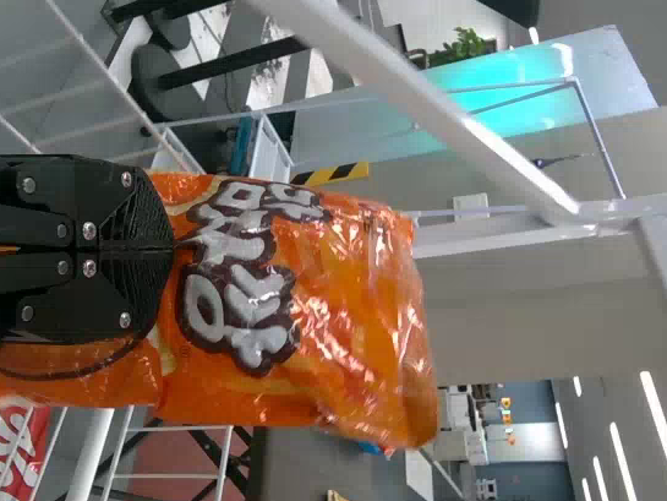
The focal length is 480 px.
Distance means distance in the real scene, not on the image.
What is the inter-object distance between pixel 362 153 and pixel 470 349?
899 millimetres

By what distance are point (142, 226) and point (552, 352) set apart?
1906 mm

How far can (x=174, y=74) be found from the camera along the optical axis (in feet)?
6.457

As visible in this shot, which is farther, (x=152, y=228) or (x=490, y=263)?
(x=490, y=263)

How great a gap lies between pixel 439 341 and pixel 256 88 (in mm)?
2095

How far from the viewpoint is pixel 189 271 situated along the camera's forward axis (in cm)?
14.6

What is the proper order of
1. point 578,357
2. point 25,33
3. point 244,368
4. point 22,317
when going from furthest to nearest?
point 578,357 > point 25,33 > point 244,368 > point 22,317

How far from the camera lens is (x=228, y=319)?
5.52 inches

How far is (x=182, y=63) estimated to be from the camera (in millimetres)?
2282

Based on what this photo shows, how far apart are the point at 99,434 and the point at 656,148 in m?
1.790

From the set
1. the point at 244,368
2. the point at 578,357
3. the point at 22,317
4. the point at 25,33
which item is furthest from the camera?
the point at 578,357

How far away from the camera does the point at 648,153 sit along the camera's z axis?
1.558 m

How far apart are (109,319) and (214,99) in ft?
8.443

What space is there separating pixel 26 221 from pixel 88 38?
1923mm

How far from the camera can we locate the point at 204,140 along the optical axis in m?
2.346

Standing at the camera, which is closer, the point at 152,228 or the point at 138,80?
the point at 152,228

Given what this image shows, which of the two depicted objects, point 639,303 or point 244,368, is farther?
point 639,303

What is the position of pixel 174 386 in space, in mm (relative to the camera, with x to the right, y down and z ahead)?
(-46, 39, 139)

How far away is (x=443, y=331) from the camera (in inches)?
67.55

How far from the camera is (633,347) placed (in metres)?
1.706

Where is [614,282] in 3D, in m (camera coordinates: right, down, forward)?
(0.820, 0.093, 1.394)

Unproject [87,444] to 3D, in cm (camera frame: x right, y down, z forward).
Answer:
(-15.6, 12.3, 30.5)

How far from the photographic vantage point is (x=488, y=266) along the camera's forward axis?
1.546 metres
